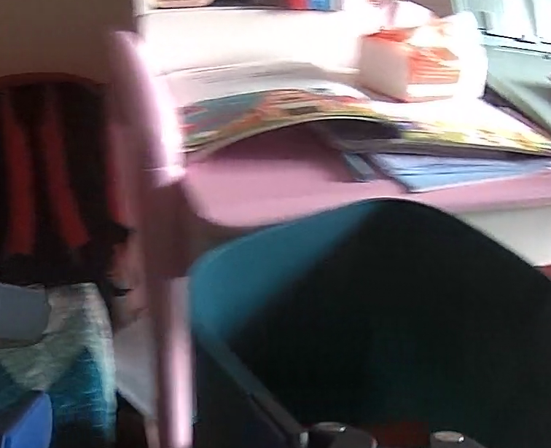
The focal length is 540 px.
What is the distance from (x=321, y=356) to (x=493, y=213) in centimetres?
20.0

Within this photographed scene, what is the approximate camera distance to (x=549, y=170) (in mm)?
493

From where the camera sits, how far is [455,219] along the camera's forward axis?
15.23 inches

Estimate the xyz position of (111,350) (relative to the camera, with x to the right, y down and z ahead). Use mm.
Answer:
(-259, 203, 824)

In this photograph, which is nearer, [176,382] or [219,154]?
[219,154]

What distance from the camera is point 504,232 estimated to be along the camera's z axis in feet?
1.56

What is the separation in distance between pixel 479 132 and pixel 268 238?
28.3 centimetres

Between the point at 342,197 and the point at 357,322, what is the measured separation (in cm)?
10.0

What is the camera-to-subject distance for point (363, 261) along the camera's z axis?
1.330 feet

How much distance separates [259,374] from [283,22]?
47.3 centimetres

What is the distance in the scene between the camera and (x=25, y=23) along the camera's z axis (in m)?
0.75

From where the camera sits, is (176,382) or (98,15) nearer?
(176,382)

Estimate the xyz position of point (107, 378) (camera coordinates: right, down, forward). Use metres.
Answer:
(-0.237, 0.222, 0.728)

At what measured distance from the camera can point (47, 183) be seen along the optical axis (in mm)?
786

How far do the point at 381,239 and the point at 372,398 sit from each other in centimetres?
14.2

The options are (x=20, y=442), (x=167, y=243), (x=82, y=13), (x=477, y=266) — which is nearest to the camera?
(x=20, y=442)

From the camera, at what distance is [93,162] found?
810 mm

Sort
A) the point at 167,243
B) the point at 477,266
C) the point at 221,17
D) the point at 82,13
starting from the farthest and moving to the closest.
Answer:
the point at 82,13 > the point at 221,17 > the point at 167,243 > the point at 477,266

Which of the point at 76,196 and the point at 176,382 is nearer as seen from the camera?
the point at 176,382

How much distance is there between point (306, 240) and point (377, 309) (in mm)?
99

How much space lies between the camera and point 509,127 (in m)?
0.55

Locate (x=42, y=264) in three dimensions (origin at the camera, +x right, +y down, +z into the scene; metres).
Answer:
(-0.371, 0.063, 0.810)

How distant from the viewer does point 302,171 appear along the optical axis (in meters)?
0.44
